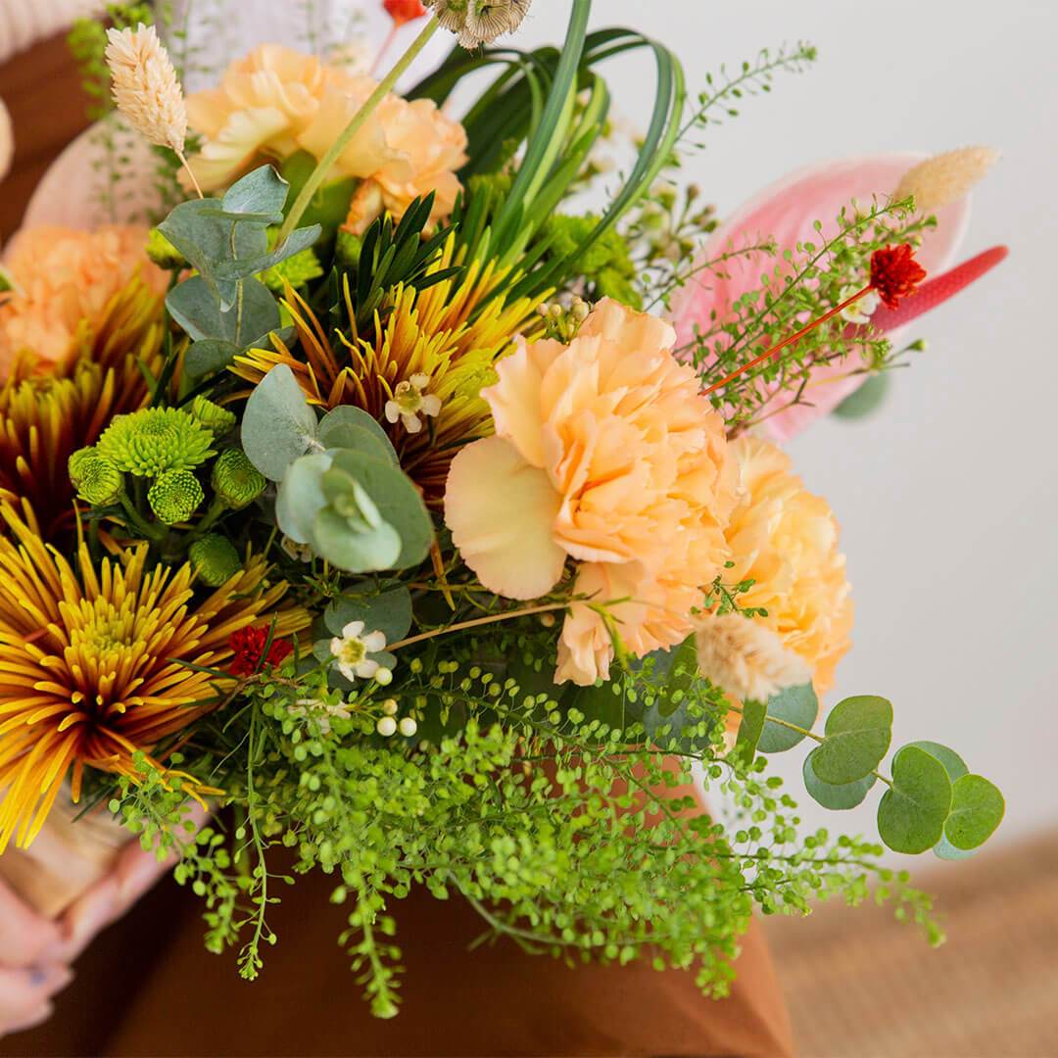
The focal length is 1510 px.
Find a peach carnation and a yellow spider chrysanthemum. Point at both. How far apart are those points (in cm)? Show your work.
Peach carnation: pixel (597, 487), depth ≈ 30.5 cm
Yellow spider chrysanthemum: pixel (408, 353), depth ≈ 33.4 cm
Difference across the image ≈ 5.1 cm
Depth difference = 33.4 - 30.5 = 2.9 cm
Total distance = √(difference across the image² + depth difference²) = √(5.1² + 2.9²) = 5.9 cm
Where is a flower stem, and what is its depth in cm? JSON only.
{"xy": [353, 129], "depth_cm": 31.3}
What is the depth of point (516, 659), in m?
0.366
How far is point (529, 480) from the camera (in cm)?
31.2
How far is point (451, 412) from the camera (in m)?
0.338
